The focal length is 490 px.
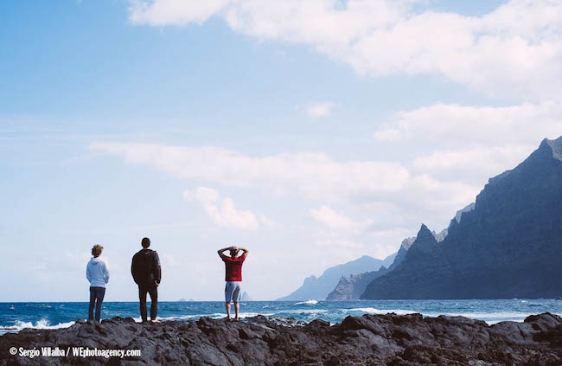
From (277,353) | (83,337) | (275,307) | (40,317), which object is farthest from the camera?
(275,307)

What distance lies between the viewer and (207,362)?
952cm

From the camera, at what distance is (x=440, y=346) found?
13844 millimetres

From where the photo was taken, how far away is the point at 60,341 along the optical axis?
9125 millimetres

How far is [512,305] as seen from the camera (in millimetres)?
79750

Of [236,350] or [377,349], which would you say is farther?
[377,349]

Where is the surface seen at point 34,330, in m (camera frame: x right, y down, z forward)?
(-5.69, 3.41, 11.37)

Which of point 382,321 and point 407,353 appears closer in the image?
point 407,353

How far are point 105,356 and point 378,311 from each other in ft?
159

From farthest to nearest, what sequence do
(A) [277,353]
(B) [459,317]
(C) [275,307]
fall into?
(C) [275,307]
(B) [459,317]
(A) [277,353]

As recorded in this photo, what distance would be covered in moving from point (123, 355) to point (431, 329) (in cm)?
952

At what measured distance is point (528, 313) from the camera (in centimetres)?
4719

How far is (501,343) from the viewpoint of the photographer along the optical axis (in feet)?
48.6

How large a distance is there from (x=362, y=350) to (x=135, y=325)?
18.8 feet

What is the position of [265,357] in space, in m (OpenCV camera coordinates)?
(-0.34, 3.87, 10.92)

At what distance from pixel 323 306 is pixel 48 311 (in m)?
39.8

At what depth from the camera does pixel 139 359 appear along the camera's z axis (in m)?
8.83

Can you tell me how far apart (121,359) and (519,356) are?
9.76m

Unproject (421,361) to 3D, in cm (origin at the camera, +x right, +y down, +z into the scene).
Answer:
(313, 397, 1100)

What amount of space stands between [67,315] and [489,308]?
4957 cm

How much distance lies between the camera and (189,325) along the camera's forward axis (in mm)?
11172

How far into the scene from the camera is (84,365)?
351 inches
